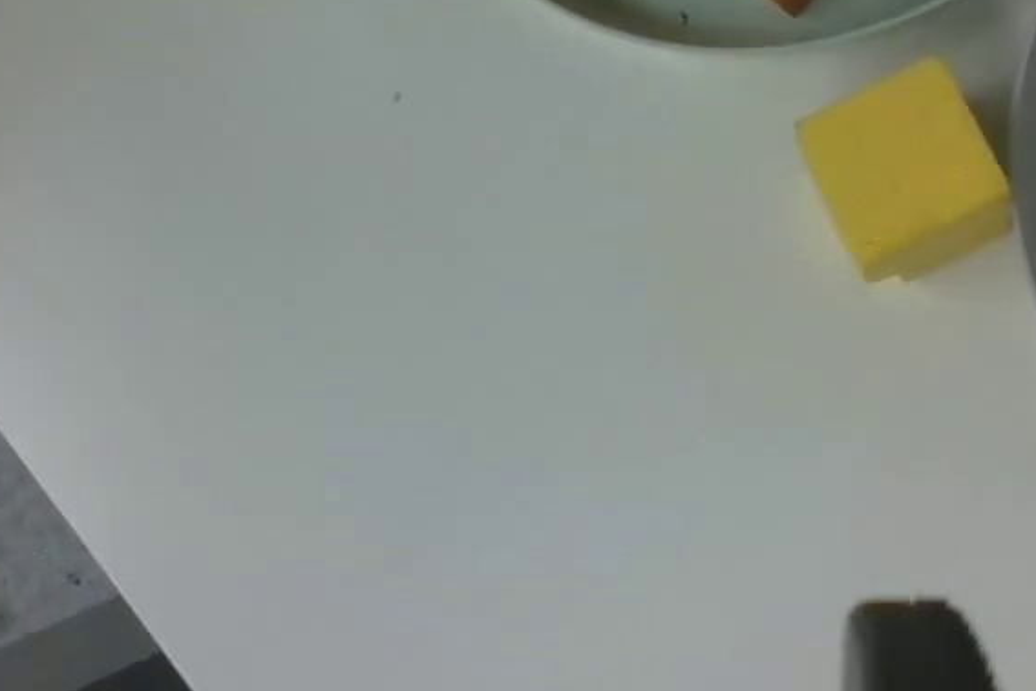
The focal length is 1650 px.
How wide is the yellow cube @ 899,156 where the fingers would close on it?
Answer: Just about 3.6 cm.
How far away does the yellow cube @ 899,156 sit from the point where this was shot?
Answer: 35.3 cm or so.
